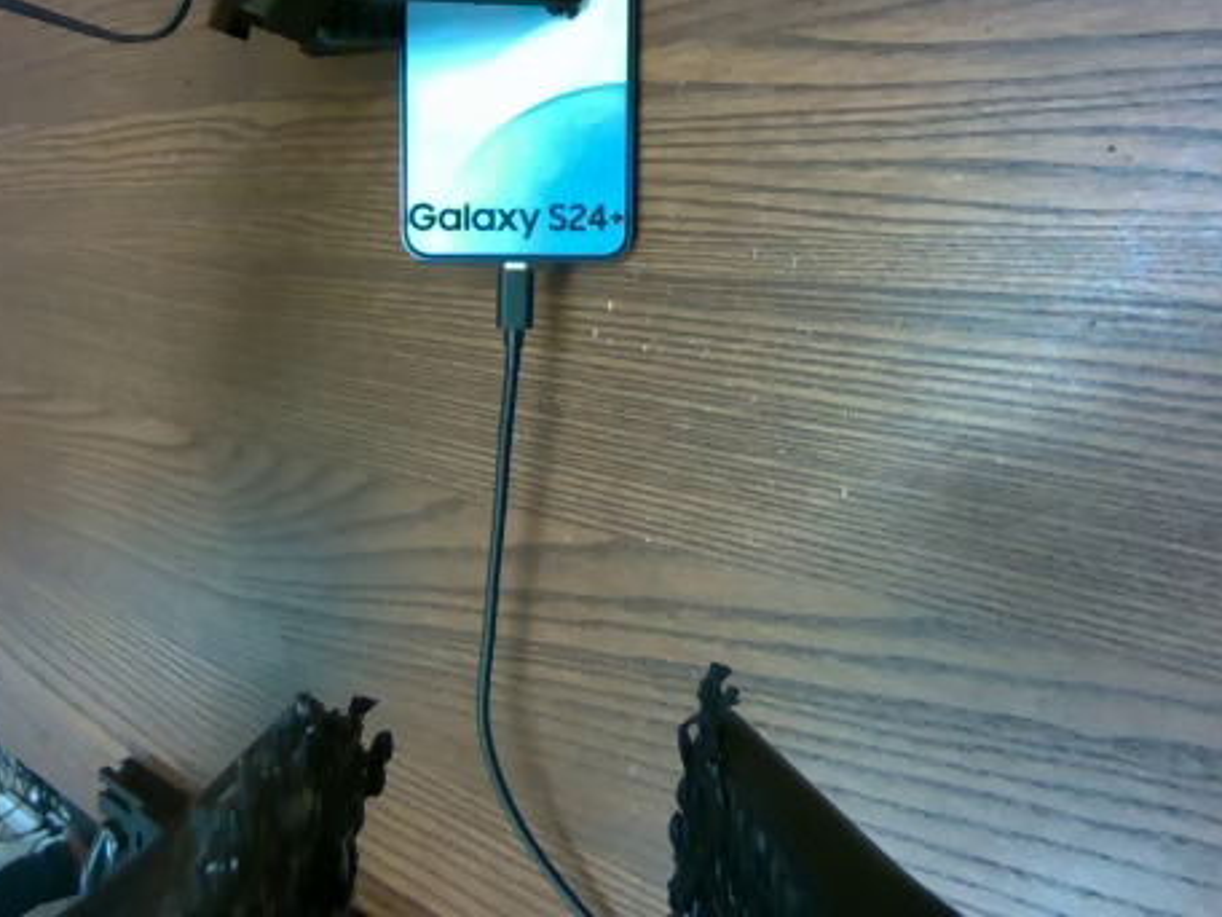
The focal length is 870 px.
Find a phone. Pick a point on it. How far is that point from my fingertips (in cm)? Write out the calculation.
Where the fingertips would meet: pixel (529, 750), depth ≈ 9.5 cm
Phone: pixel (518, 73), depth ≈ 28.6 cm
Forward = object depth − fingertip depth = 28.6 − 9.5 = 19.1 cm
Right of the fingertips ≈ -0.4 cm
Down from the fingertips ≈ -15.2 cm
Straight-line distance = √(forward² + right² + down²) = √(19.1² + (-0.4)² + (-15.2)²) = 24.4 cm
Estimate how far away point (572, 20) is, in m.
0.282
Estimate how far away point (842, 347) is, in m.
0.254
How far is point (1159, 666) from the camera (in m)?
0.215
